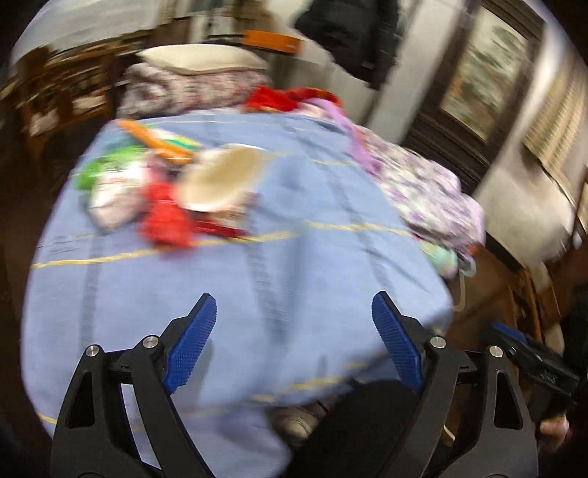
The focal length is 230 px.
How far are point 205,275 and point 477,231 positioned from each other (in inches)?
30.14

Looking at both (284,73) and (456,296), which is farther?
(284,73)

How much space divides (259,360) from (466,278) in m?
1.432

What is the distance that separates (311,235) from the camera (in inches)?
9.43

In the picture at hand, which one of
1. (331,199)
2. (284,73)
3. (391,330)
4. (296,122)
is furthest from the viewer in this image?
(284,73)

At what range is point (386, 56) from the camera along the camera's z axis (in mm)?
773

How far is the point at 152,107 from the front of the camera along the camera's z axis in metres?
0.680

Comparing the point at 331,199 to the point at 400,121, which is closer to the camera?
the point at 331,199

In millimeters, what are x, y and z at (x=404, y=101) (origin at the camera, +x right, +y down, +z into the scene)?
(734, -893, 1186)

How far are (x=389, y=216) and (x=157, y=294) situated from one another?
11.89 inches

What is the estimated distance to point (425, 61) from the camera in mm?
942

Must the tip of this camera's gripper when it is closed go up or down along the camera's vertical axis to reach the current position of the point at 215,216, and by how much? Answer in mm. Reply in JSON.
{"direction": "up", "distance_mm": 52}

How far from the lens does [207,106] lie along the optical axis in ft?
2.811

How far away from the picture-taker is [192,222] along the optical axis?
191 mm

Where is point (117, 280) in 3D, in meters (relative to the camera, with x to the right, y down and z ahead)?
(-0.153, 0.039, 0.148)

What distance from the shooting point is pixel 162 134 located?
22.6 centimetres

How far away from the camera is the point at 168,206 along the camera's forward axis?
175mm

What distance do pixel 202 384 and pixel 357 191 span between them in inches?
12.10

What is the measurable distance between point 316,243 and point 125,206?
19.9cm

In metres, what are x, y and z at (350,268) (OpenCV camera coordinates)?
(0.057, 0.034, 0.225)

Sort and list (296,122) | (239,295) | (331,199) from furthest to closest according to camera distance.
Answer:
(296,122), (331,199), (239,295)

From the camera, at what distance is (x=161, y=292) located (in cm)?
15.7

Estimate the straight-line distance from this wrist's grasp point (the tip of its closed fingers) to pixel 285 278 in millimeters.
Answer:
69

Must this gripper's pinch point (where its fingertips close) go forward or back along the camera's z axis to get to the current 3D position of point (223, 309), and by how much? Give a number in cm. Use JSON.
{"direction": "forward", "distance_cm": 3.4}

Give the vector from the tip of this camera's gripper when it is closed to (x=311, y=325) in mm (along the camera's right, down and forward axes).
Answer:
(14, 38, 42)

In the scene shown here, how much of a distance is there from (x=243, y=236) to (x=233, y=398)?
5.76 inches

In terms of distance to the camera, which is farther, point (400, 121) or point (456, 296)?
point (400, 121)
